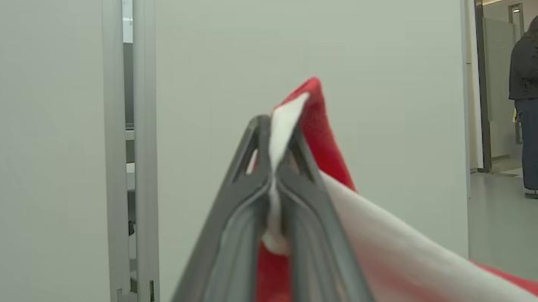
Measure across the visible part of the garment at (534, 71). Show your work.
Actual span: about 49.5 cm
Endpoints: (533, 98), (536, 42)
Span in pixels = sqrt((536 - 533)^2 + (98 - 42)^2) = 56 px
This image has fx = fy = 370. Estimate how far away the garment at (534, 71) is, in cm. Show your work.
Depth = focal length * actual span / span in pixels = 370 * 49.5 / 56 = 327.1 cm
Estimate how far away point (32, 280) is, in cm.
53.7
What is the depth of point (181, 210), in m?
0.666
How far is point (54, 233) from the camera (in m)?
0.557
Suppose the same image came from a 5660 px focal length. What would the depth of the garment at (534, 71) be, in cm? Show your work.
Depth = focal length * actual span / span in pixels = 5660 * 49.5 / 56 = 5003.0 cm
